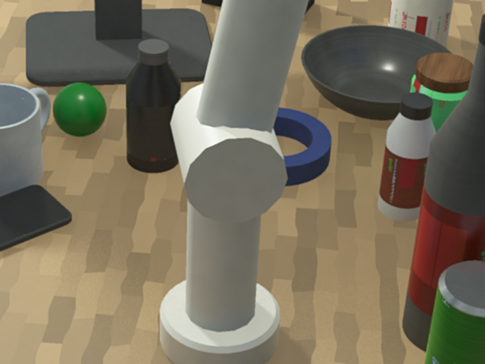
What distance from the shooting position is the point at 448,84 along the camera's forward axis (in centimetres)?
115.8

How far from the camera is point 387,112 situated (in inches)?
51.19

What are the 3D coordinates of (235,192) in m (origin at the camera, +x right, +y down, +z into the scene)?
(-0.005, 0.008, 0.905)

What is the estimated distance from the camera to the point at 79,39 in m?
1.45

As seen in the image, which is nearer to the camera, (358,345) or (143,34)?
(358,345)

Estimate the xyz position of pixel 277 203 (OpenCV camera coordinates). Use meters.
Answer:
(0.035, 0.021, 1.211)

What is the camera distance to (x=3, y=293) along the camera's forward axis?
3.548 feet

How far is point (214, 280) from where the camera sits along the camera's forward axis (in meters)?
0.97

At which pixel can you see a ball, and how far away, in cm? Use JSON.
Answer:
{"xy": [79, 109], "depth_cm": 125.7}

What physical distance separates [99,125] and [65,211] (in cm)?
14.1

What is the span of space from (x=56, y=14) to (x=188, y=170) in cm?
67.3

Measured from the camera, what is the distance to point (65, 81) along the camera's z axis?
1.37 meters

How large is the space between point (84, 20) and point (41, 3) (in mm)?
86

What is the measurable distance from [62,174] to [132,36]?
0.28 metres

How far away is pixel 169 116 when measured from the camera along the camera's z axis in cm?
121.3

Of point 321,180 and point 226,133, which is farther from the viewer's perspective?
point 321,180

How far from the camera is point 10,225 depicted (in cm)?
114.9

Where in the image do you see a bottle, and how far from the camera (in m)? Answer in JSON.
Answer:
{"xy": [151, 109], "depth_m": 1.201}

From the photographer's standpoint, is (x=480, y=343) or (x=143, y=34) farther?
(x=143, y=34)
